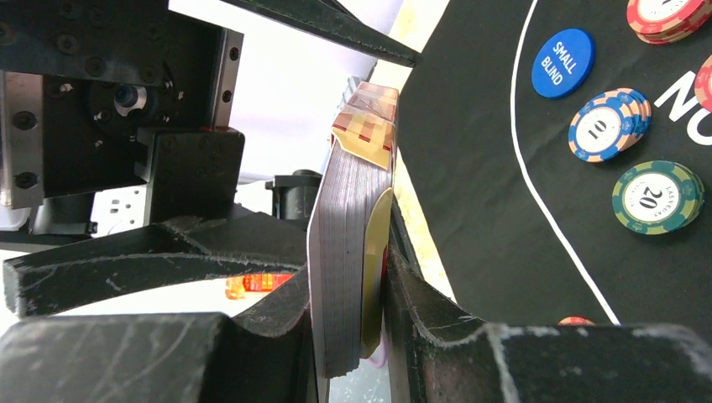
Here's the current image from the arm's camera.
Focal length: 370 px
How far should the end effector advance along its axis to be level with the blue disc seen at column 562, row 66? I'd say 17.1 cm.
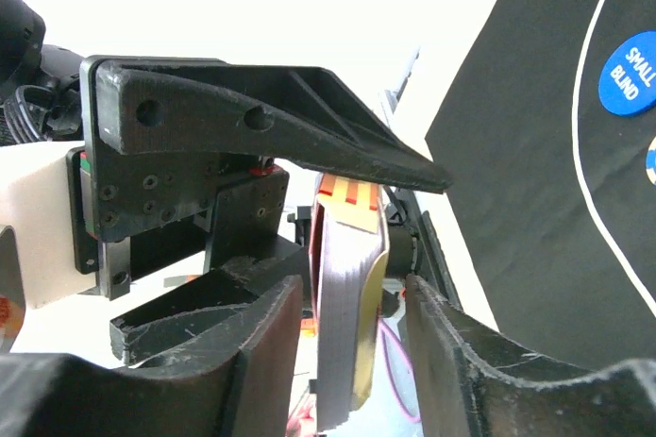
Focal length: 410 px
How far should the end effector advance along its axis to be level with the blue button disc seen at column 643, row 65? I'd say 15.5 cm.
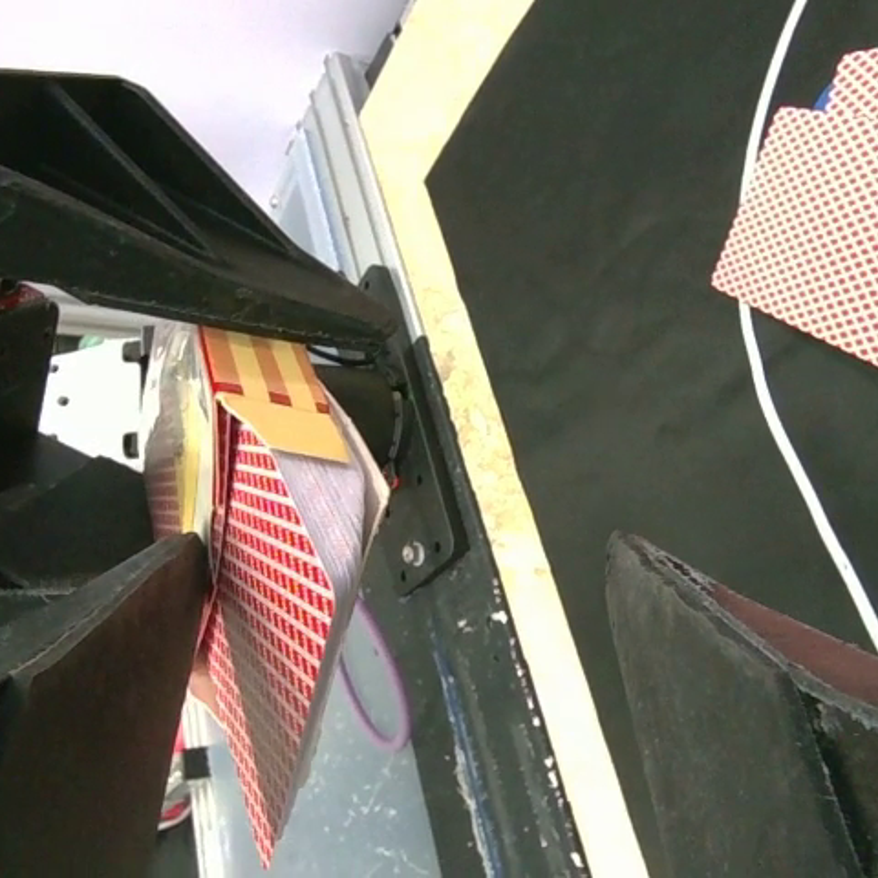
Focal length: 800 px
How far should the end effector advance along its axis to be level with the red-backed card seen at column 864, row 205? I'd say 12.9 cm.
